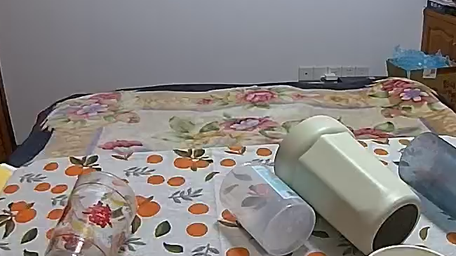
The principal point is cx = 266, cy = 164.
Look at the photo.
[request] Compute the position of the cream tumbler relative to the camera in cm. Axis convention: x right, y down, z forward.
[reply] (6.6, 1.9, 36.8)
